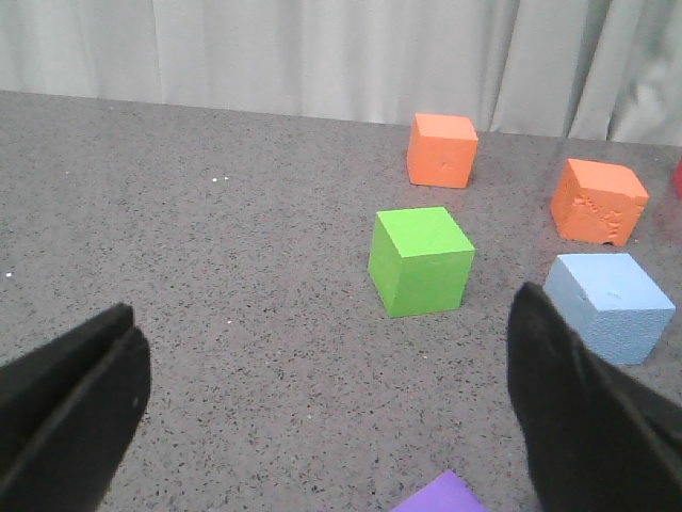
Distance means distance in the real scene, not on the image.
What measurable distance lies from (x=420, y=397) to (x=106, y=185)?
37.5 centimetres

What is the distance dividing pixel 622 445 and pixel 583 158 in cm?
67.3

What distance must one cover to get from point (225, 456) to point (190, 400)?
46 mm

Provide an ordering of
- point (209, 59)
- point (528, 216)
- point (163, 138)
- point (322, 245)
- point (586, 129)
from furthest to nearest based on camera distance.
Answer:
point (586, 129)
point (209, 59)
point (163, 138)
point (528, 216)
point (322, 245)

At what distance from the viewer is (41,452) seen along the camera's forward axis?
66 mm

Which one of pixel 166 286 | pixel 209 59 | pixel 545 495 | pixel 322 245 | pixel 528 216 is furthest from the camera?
pixel 209 59

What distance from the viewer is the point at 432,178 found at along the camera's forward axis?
0.58 m

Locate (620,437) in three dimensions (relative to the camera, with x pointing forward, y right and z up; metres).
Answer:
(0.071, 0.038, -0.028)

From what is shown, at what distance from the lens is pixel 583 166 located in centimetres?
51.8

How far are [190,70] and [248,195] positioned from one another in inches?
9.51

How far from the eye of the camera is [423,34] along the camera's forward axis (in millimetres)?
645

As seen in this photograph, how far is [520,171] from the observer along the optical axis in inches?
24.88

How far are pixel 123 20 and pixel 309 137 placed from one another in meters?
0.27

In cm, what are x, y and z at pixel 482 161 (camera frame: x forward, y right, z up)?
(64.4, 17.2, 8.7)

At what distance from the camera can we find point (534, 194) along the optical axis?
23.20 inches

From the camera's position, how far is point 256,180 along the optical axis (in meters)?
0.56

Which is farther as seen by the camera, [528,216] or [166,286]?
[528,216]

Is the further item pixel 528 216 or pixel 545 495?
pixel 528 216

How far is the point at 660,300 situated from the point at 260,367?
0.28 metres

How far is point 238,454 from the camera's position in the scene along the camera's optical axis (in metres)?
0.31

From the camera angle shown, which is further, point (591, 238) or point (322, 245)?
point (591, 238)

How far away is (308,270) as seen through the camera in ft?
1.48

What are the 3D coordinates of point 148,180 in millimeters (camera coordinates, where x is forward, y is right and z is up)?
(544, -200, 53)
